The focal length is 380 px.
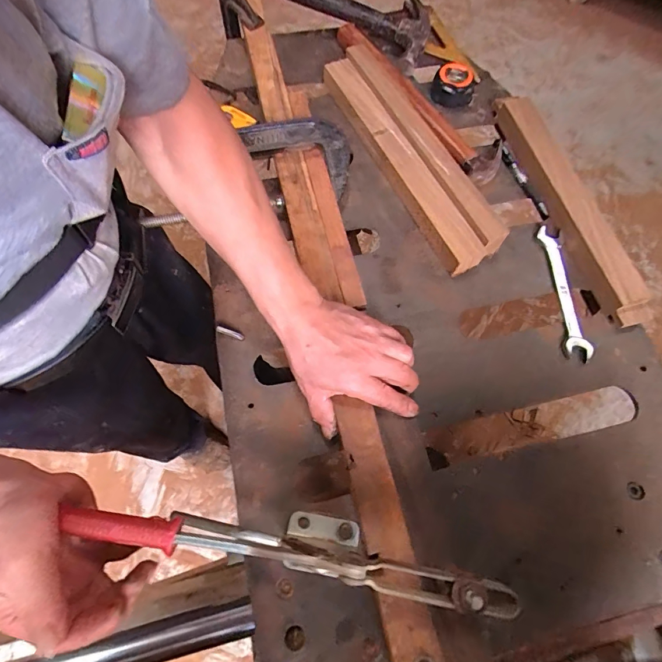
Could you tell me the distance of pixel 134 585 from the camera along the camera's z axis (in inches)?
10.47

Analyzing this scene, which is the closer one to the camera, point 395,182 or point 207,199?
point 207,199

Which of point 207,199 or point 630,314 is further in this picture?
point 630,314

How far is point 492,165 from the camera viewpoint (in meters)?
0.516

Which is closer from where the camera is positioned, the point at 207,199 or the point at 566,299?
the point at 207,199

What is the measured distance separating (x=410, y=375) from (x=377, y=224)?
0.741ft

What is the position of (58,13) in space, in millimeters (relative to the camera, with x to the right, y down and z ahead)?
(-154, -180, 214)

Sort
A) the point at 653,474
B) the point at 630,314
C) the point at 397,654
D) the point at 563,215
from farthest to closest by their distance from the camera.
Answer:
the point at 563,215
the point at 630,314
the point at 653,474
the point at 397,654

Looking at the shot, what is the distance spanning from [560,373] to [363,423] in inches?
9.76

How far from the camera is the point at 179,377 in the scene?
124.5 cm

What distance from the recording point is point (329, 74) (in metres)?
0.589

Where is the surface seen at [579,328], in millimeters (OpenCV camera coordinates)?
(301, -3, 458)

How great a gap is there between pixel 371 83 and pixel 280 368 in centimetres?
44.8

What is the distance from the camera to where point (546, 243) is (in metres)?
0.499

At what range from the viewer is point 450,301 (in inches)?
18.44

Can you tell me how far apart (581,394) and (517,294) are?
0.137 metres

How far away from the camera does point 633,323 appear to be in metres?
0.453

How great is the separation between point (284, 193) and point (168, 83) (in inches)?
8.11

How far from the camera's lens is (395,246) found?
1.641 ft

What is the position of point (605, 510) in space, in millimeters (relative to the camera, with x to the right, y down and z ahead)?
(284, 185, 391)

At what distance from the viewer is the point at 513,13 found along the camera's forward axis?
1.540 metres

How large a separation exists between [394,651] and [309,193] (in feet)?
1.556

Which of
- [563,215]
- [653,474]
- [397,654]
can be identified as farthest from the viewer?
[563,215]
